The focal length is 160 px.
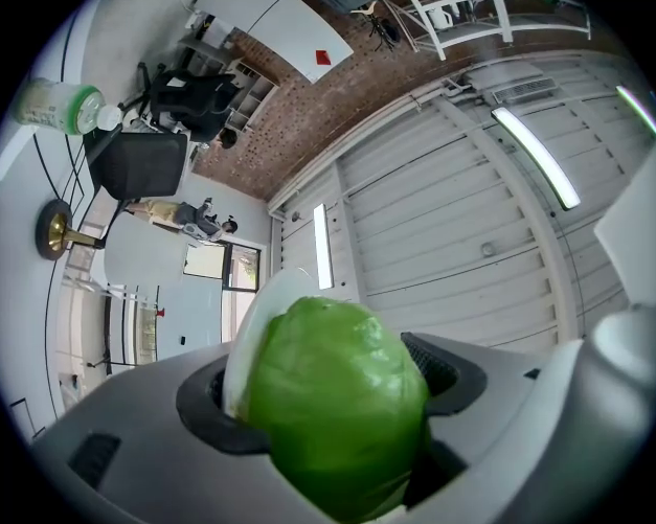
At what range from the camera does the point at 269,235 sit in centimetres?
334.4

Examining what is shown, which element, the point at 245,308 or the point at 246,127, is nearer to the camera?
the point at 246,127

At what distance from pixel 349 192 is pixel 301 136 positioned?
1.228 metres

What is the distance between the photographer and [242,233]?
2.877m

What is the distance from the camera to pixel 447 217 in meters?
1.337

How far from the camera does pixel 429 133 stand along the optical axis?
60.03 inches

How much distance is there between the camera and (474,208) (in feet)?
3.777

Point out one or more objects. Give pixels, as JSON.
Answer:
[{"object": "plastic bottle", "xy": [60, 104]}, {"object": "vegetable", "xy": [337, 402]}, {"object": "plate", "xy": [254, 320]}]

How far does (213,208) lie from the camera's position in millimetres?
2517

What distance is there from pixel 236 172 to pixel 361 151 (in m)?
2.302

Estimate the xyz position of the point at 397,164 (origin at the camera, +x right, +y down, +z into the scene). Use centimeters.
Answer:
(92.3, -131.7, 180.9)

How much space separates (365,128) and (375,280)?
6.878 feet

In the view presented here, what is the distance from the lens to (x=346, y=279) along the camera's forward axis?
205.1cm

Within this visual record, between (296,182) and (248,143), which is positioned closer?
(248,143)

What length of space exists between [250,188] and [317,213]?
1.935 m

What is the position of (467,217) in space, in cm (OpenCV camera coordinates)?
(136.4, -44.3, 120.0)

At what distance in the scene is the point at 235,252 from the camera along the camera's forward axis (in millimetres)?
2930

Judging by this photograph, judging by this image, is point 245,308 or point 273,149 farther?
point 245,308
